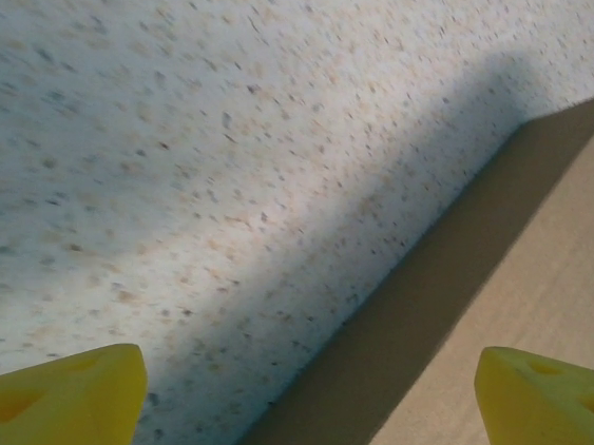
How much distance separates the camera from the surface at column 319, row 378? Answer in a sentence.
The surface at column 319, row 378 sits about 15.4cm away.
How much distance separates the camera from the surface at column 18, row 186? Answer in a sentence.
The surface at column 18, row 186 sits about 12.8cm away.
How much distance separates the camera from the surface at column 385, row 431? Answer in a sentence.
The surface at column 385, row 431 sits about 11.5cm away.
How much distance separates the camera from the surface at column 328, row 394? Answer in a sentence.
The surface at column 328, row 394 sits about 14.1cm away.
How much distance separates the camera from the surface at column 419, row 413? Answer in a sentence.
The surface at column 419, row 413 sits about 12.0cm away.
